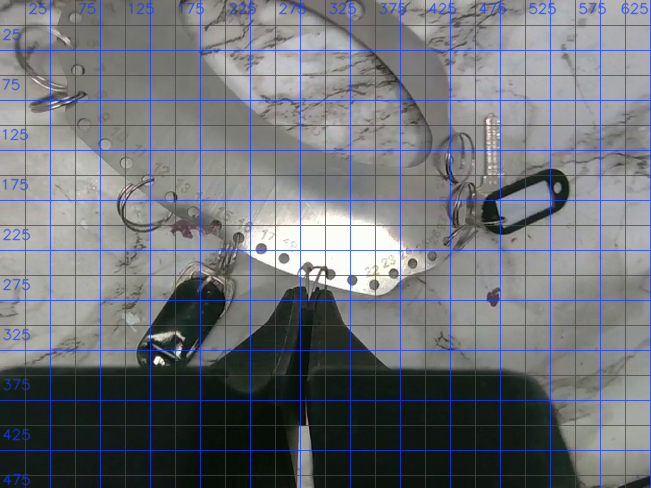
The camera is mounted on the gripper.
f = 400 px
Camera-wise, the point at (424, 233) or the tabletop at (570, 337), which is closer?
the point at (424, 233)
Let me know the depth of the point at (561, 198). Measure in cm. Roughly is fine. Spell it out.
nineteen centimetres
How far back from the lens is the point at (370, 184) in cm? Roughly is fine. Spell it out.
seventeen centimetres
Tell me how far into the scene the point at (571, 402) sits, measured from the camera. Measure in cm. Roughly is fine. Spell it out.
twenty-two centimetres
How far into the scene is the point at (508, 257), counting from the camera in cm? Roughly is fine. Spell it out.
twenty centimetres
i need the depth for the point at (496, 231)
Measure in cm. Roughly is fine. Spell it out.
nineteen centimetres
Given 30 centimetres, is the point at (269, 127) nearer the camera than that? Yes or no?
yes
